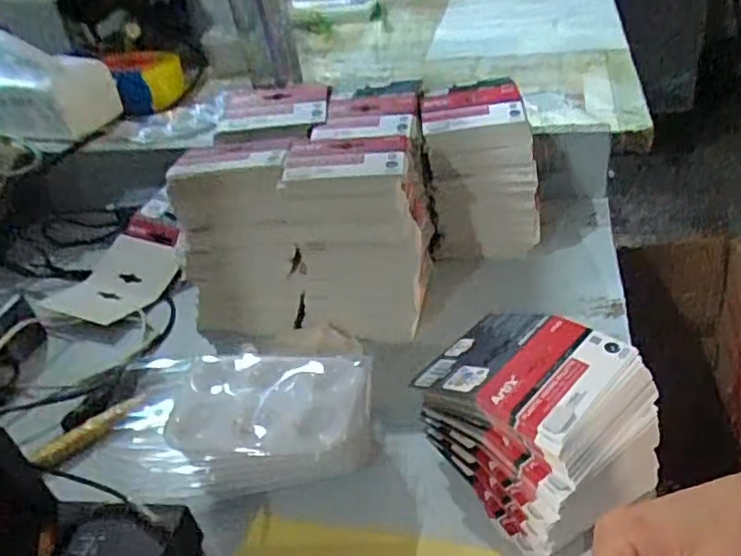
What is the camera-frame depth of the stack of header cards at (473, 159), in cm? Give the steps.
Opposite edges: (471, 86), (493, 259)
True span across the line of sight ≈ 18.5 cm
Span in pixels = sqrt((493 - 471)^2 + (259 - 86)^2) = 174 px
Focal length ≈ 660 px
Depth = focal length * true span / span in pixels = 660 * 18.5 / 174 = 70.2 cm
